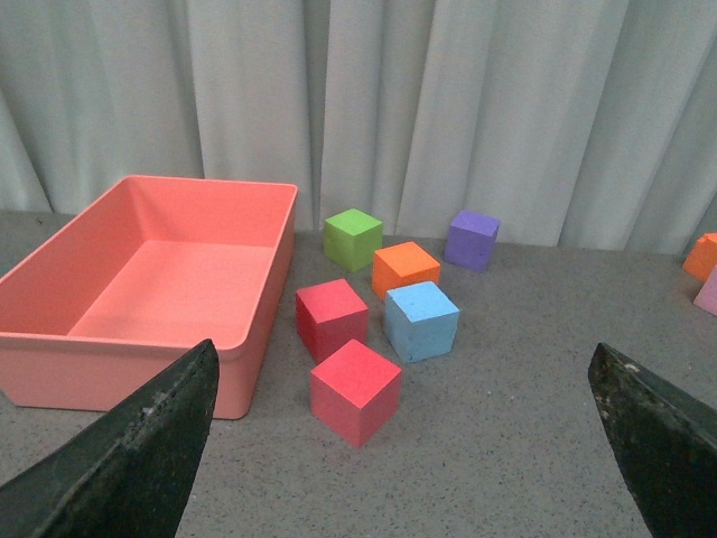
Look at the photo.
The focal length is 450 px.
### In this image, is the pink cube at [354, 383] narrower than 200 millimeters?
A. Yes
B. No
A

### In this image, is the purple cube at [472, 232] narrower than 35 millimeters?
A. No
B. Yes
A

### Tell which is farther away: the pink cube at [354, 383] or the purple cube at [472, 232].
A. the purple cube
B. the pink cube
A

